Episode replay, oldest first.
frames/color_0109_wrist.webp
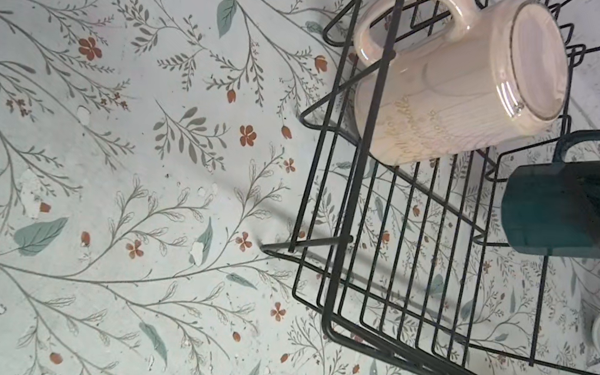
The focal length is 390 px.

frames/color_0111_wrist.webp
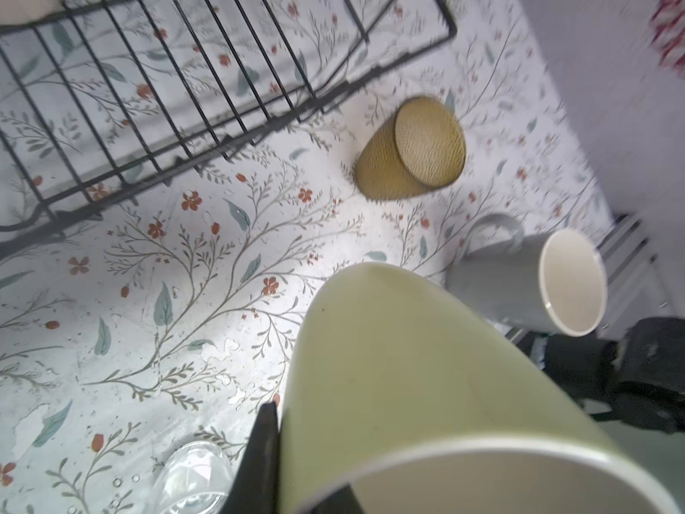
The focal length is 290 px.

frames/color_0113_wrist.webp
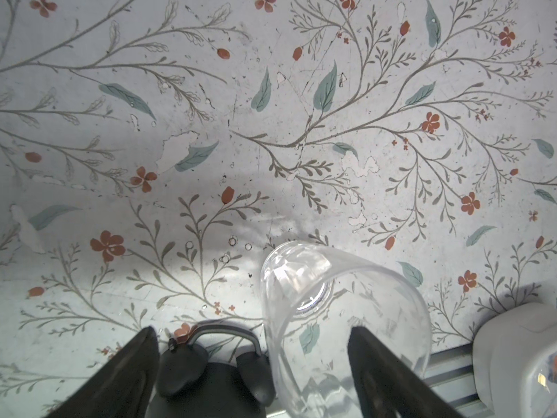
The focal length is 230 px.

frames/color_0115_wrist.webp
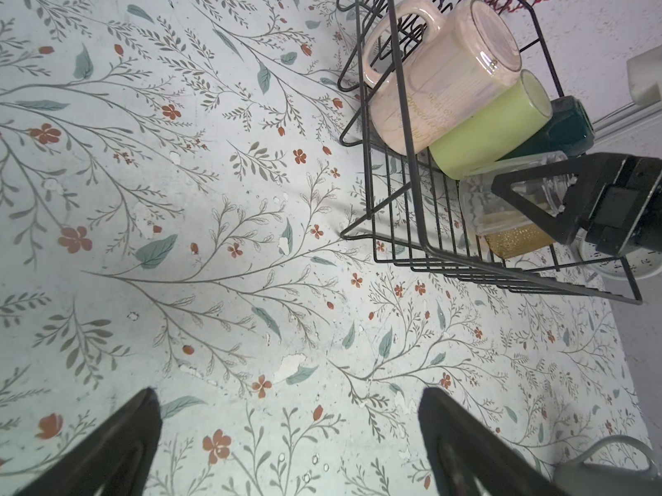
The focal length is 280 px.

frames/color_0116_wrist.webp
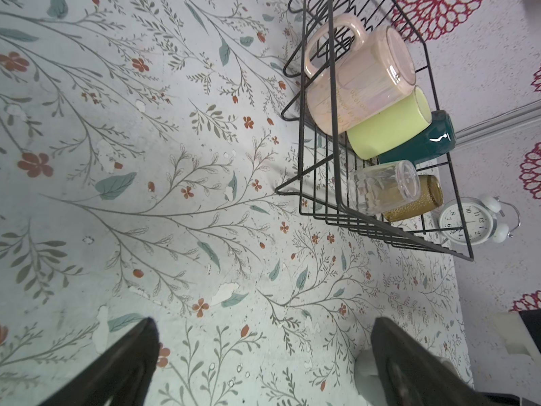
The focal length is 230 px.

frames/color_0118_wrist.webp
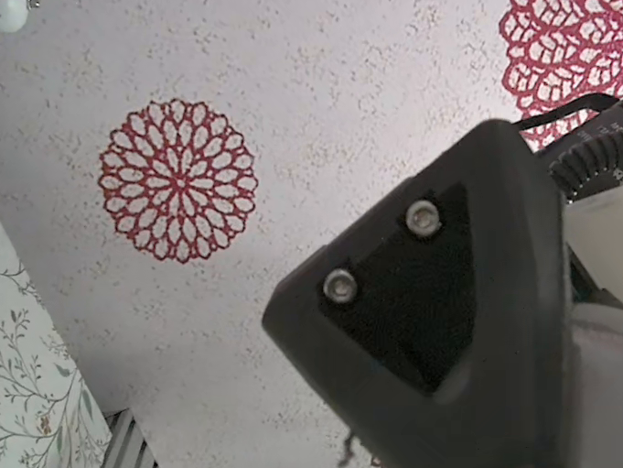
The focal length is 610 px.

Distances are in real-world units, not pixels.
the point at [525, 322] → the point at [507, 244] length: 0.019 m
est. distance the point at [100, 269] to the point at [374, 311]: 0.633 m
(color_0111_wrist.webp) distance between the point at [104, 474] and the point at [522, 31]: 0.681 m
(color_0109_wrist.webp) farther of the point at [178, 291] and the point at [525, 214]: the point at [525, 214]
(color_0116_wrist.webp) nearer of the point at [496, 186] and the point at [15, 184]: the point at [15, 184]
